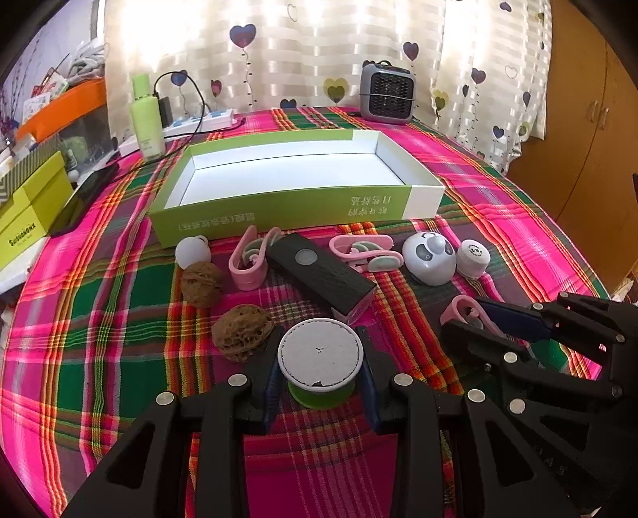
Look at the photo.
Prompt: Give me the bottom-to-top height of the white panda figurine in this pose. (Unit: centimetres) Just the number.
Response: 2.1

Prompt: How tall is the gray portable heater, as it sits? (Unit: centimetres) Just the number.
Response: 11.6

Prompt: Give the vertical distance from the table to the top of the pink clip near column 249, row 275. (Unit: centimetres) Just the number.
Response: 1.6

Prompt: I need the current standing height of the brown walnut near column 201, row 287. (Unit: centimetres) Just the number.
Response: 2.1

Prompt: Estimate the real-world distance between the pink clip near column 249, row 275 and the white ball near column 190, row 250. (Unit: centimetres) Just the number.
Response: 4.6

